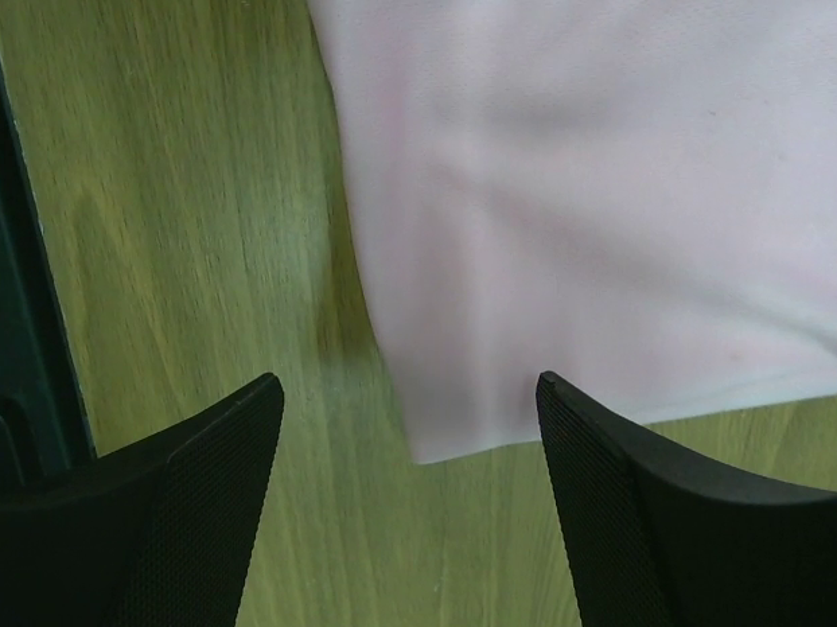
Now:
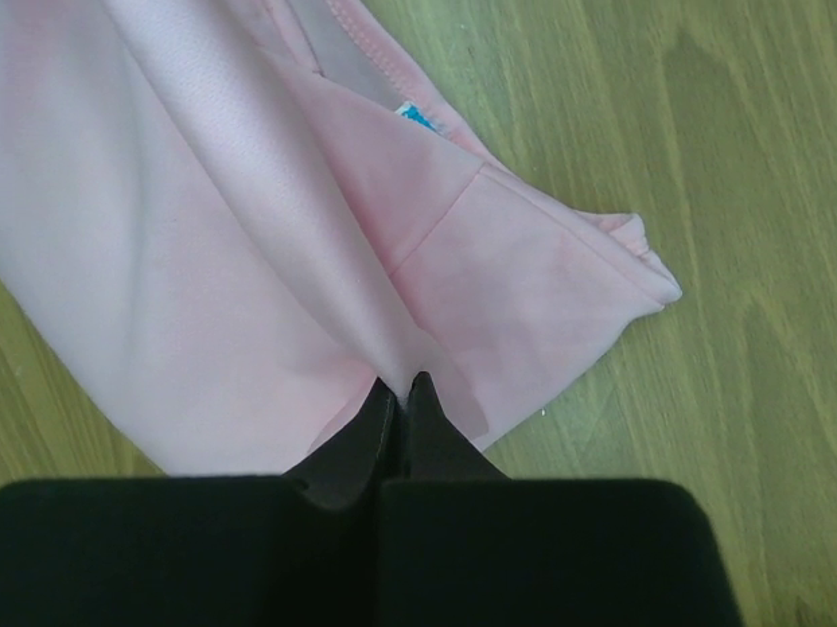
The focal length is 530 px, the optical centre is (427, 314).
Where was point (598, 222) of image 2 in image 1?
out of view
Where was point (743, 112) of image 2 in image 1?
out of view
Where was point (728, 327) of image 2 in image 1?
out of view
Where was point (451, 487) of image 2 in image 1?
on the gripper
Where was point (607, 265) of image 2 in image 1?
out of view
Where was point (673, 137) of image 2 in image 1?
out of view
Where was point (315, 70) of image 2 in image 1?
out of view
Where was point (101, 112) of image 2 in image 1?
out of view
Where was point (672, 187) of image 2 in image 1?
out of view
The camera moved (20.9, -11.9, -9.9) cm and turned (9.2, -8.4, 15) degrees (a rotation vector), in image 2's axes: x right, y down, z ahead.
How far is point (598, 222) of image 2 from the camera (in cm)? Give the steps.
In image 1: out of view, so can't triangulate
Estimated depth ≈ 20.6 cm
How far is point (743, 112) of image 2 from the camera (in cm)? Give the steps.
In image 1: out of view, so can't triangulate
Estimated depth ≈ 19.7 cm
